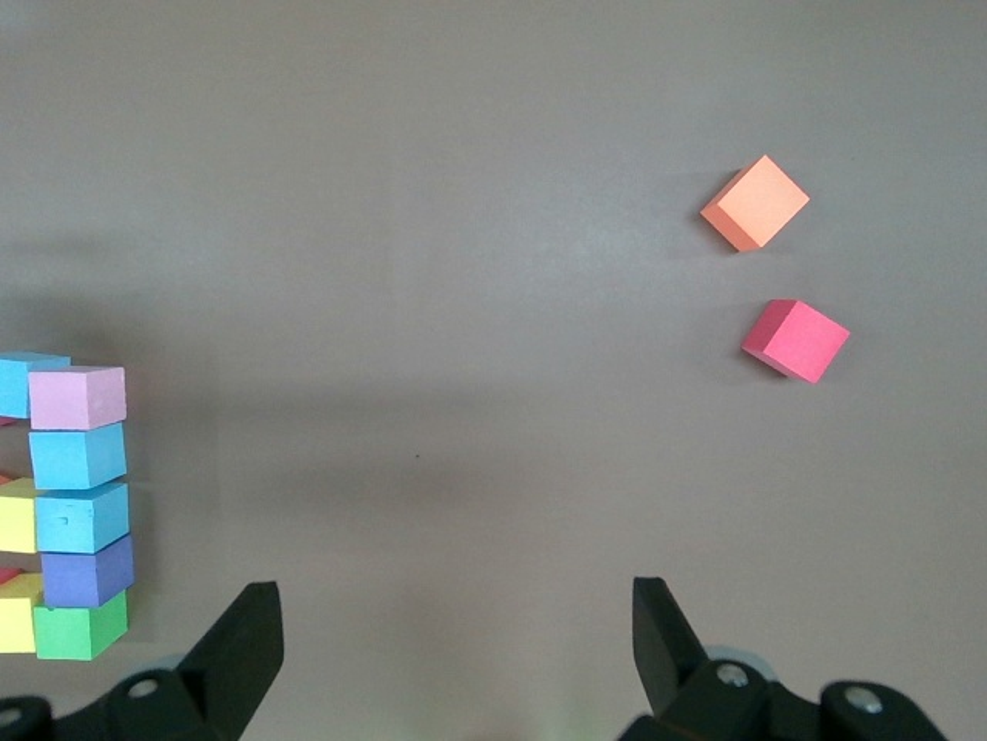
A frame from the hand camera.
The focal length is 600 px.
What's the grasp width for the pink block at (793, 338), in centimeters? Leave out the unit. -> 7.6
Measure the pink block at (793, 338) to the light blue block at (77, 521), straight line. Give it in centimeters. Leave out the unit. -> 75.1
